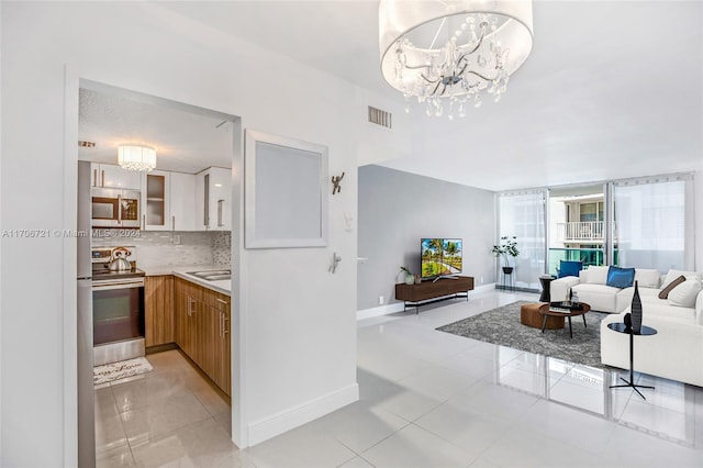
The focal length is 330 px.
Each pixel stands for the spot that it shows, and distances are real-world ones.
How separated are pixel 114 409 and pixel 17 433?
1.32 meters

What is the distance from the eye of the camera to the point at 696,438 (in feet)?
7.00

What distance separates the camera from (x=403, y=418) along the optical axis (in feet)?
7.80

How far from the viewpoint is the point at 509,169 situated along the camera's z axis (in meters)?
5.89

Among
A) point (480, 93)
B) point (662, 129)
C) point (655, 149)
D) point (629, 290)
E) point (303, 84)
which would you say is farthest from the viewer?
point (629, 290)

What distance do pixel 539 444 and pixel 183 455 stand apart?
2215mm

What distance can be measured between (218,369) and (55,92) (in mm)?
2200

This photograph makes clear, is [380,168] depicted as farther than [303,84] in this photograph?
Yes

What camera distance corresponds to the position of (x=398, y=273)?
5934 millimetres

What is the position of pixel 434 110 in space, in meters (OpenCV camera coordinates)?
(0.81, -1.21, 3.19)

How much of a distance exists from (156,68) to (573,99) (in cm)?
319

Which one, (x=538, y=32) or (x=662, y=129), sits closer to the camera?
(x=538, y=32)

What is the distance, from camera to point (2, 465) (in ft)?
4.40

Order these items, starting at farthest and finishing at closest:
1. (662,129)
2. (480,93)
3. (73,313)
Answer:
(662,129) > (480,93) > (73,313)

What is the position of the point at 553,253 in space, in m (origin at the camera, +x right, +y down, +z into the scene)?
(5.24, 0.50, 8.48)

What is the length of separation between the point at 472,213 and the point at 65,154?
7793mm

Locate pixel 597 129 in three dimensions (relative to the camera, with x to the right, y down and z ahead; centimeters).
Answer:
(273, -117, 363)

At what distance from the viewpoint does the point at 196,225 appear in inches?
173

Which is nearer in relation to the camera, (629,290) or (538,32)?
(538,32)

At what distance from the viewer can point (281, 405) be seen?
2225 millimetres

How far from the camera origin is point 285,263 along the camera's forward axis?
2.24m

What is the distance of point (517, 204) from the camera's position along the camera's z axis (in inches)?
331

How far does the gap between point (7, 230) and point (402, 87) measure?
1.92 metres
